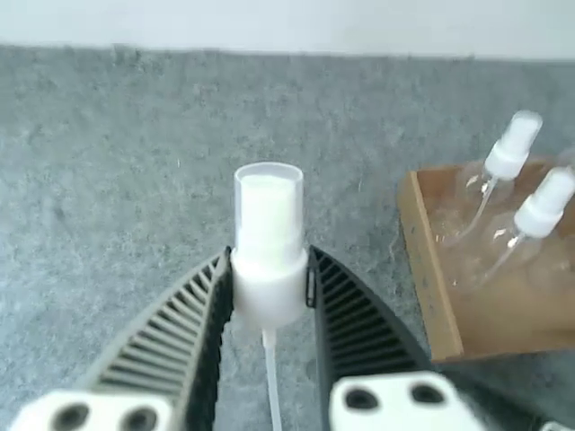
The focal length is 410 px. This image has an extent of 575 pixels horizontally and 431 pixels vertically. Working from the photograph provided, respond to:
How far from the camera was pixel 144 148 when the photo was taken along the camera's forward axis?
418mm

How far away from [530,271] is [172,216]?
32.7 centimetres

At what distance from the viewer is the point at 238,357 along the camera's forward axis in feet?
1.021

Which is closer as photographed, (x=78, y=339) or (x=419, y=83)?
(x=78, y=339)

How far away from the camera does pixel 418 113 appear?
0.456 m

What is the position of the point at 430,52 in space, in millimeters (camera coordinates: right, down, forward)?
(184, -195, 500)

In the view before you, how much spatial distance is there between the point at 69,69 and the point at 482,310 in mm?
486

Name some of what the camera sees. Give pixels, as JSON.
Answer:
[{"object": "tube", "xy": [269, 376]}]

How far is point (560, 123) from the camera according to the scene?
1.530ft

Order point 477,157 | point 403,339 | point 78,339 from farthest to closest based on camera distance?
point 477,157 > point 78,339 > point 403,339

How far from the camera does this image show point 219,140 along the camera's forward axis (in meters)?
0.427

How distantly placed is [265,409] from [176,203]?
0.639ft

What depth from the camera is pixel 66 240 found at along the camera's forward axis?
0.354m

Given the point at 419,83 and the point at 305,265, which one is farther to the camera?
the point at 419,83

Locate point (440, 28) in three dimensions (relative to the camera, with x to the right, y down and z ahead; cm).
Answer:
(18.4, -21.1, 46.9)

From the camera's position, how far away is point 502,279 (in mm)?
363

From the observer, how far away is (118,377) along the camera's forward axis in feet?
0.269

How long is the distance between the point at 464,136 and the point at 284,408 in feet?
1.102
